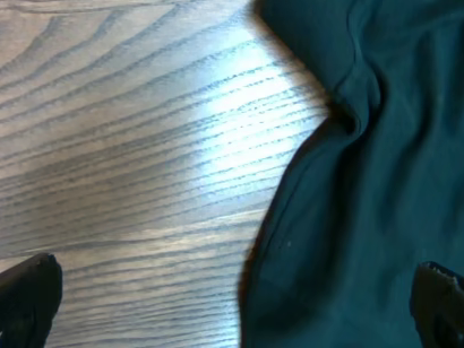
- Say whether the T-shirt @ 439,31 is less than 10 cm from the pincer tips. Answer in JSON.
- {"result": false}
